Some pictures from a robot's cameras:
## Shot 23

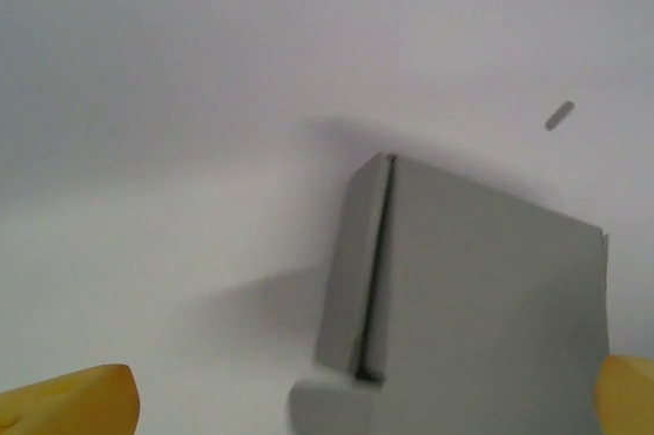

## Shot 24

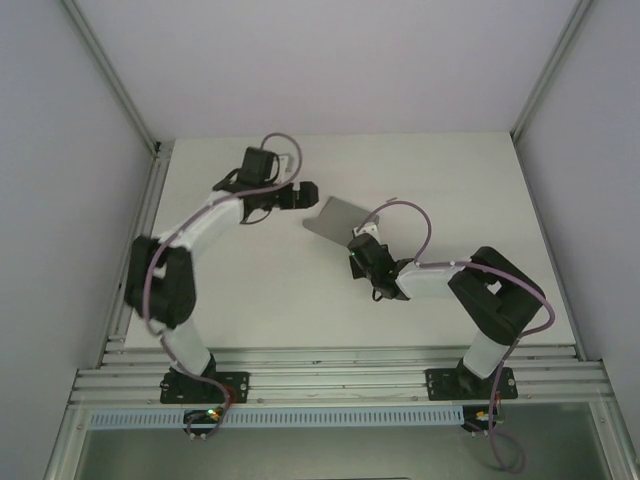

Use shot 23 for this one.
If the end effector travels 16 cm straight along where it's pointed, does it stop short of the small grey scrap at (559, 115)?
yes
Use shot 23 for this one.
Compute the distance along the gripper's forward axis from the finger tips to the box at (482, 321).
around 9.2 cm
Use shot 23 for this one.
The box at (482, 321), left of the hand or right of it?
right
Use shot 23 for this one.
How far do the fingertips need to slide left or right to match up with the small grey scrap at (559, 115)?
right: 15.2 cm
